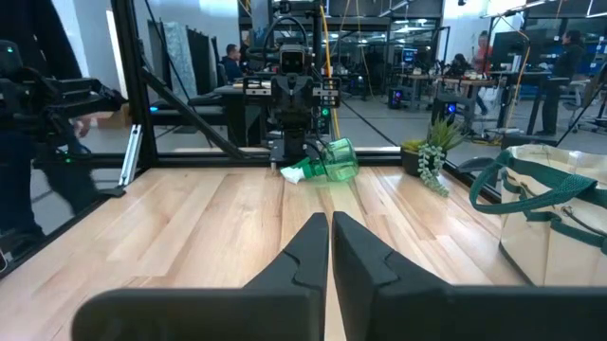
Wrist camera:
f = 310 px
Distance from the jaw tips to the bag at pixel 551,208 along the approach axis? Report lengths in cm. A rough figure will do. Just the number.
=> 17
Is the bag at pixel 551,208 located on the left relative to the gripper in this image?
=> no
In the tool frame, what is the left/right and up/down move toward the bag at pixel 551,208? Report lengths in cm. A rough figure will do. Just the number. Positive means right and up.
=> [23, -8]
